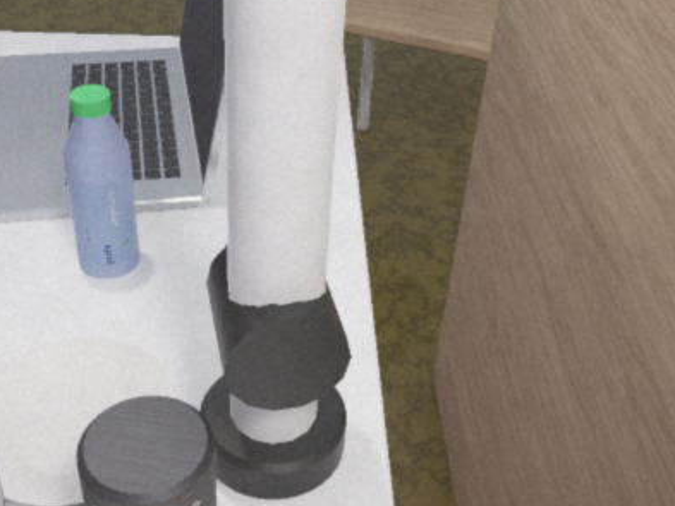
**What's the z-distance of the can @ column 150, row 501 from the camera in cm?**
44.2 cm.

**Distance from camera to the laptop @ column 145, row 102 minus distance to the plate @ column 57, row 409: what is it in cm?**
34.2 cm.

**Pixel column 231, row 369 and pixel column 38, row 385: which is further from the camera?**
Pixel column 38, row 385.

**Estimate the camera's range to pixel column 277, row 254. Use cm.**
47.2 cm.

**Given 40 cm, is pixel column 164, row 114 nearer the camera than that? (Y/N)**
N.

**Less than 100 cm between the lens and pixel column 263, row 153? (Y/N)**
Y.

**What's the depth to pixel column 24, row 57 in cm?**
103.2 cm.

